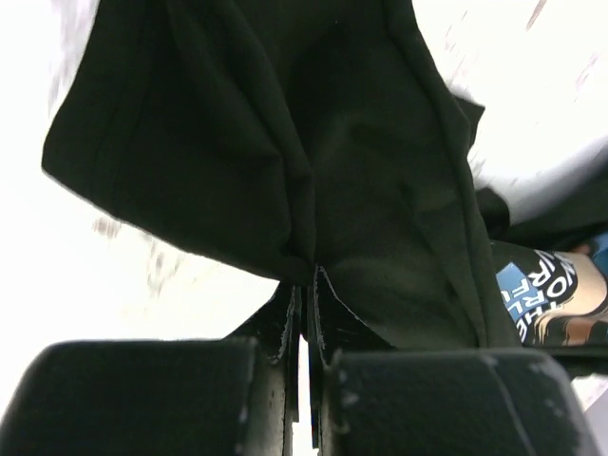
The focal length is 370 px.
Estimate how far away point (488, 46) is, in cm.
17.8
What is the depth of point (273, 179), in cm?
14.6
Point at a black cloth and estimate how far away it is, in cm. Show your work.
Position in the image: (277, 137)
Edges: (49, 174), (470, 174)
Span in pixels = 470 - 49 = 421 px
Actual span ≈ 17.6 cm
Distance from the camera = focal length * actual span / span in pixels = 370 * 17.6 / 421 = 15.5 cm
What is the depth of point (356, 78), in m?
0.159
